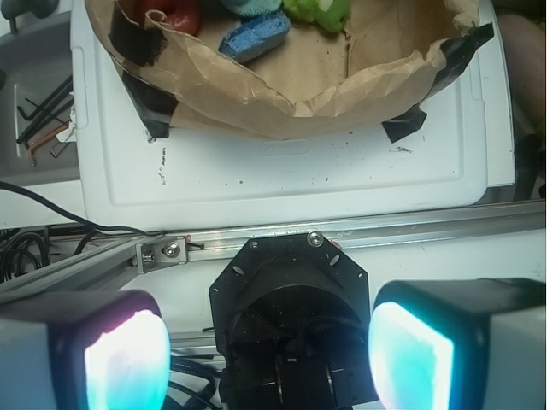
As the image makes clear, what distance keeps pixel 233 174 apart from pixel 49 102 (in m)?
0.241

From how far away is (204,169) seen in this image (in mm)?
289

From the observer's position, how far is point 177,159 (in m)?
0.289

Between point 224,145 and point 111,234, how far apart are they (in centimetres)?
15.4

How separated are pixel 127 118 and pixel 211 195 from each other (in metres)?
0.120

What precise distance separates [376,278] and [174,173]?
0.237 metres

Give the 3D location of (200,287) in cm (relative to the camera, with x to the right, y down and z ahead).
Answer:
(-6.5, 8.5, 30.5)

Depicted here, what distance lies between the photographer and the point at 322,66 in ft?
0.889

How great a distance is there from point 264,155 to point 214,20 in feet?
0.459

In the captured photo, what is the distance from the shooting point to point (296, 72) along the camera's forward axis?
10.67 inches

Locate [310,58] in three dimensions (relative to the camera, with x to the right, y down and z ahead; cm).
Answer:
(5.0, -14.7, 27.0)

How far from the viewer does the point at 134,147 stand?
290 millimetres

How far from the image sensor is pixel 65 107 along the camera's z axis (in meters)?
0.311

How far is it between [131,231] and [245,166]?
13.9 centimetres

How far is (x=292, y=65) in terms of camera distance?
27.1cm

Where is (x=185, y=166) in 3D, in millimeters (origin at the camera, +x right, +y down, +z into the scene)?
(-77, -44, 290)

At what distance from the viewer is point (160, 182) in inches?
11.43

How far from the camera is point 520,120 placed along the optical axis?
282mm
